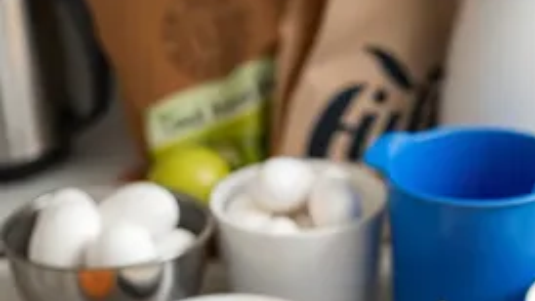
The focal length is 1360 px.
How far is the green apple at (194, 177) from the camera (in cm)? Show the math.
Endpoints: (160, 154), (220, 181)
Real size ≈ 6.7 cm
Apparent size = √((220 − 160)² + (181 − 154)²) = 66 px
Distance from the camera = focal length × real size ÷ apparent size = 1360 × 6.7 ÷ 66 = 138.1 cm
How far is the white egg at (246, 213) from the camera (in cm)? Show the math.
Endpoints: (227, 204), (271, 224)
Real size ≈ 4.5 cm
Apparent size = √((271 − 227)² + (224 − 204)²) = 48 px
Distance from the camera = focal length × real size ÷ apparent size = 1360 × 4.5 ÷ 48 = 127.5 cm
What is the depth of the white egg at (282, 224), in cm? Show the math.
Endpoints: (265, 228), (299, 229)
Real size ≈ 3.1 cm
Apparent size = √((299 − 265)² + (229 − 228)²) = 34 px
Distance from the camera = focal length × real size ÷ apparent size = 1360 × 3.1 ÷ 34 = 124.0 cm
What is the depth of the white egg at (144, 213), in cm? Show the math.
Endpoints: (101, 201), (178, 224)
Real size ≈ 7.4 cm
Apparent size = √((178 − 101)² + (224 − 201)²) = 80 px
Distance from the camera = focal length × real size ÷ apparent size = 1360 × 7.4 ÷ 80 = 125.8 cm
